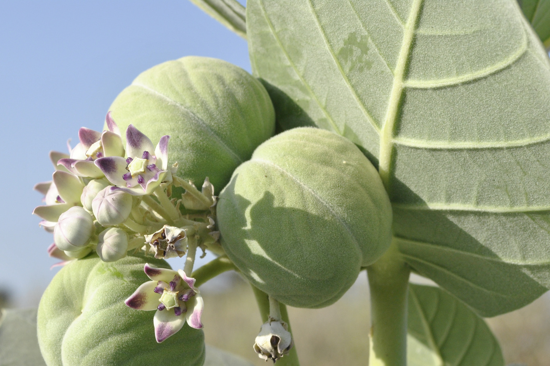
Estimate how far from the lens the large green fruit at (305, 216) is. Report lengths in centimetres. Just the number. 37.7
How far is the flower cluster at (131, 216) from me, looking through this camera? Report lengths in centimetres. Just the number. 39.1
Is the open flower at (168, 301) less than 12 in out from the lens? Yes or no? No
